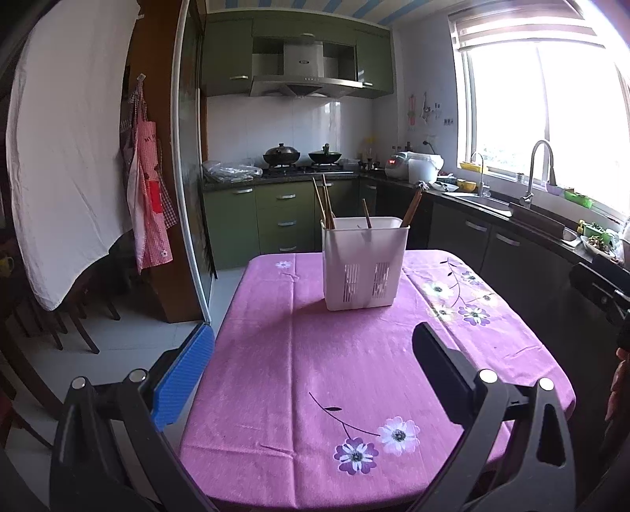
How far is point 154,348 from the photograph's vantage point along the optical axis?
1216 mm

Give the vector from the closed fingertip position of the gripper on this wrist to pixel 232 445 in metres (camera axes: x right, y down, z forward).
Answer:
(-0.091, 0.181, 0.075)

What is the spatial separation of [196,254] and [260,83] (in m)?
1.446

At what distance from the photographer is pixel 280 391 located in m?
0.286

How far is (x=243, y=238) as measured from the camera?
1.941m

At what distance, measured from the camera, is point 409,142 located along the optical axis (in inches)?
73.73

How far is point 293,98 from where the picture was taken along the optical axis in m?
2.034

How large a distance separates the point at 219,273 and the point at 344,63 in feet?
7.857

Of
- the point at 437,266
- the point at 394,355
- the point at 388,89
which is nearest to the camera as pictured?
the point at 394,355

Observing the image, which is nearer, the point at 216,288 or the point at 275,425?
the point at 275,425

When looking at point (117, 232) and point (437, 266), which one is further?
point (117, 232)

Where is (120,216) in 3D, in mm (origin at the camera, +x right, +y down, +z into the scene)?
(-1011, -223, 968)

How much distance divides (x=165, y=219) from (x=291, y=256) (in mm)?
886

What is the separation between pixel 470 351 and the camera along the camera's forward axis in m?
0.320

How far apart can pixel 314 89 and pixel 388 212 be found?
1.321 m

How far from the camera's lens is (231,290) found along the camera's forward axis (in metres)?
1.845

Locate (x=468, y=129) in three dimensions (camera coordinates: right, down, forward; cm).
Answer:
(123.1, -101.8, 142.1)

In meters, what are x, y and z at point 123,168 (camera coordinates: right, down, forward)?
(-1.009, -0.477, 0.933)

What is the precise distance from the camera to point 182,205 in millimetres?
1142

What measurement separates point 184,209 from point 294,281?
94.6 centimetres

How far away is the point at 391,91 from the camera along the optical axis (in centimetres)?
188.0

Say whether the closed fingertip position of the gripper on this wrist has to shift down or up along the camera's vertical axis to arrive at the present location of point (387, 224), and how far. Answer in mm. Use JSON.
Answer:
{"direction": "up", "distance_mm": 98}

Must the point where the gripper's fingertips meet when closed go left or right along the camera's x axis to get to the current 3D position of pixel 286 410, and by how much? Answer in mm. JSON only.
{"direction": "left", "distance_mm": 33}

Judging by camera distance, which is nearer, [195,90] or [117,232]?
[117,232]

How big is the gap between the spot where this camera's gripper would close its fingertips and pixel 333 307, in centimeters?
31.8

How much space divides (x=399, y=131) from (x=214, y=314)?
89.26 inches

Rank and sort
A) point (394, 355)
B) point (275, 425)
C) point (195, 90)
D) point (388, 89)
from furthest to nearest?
point (388, 89), point (195, 90), point (394, 355), point (275, 425)
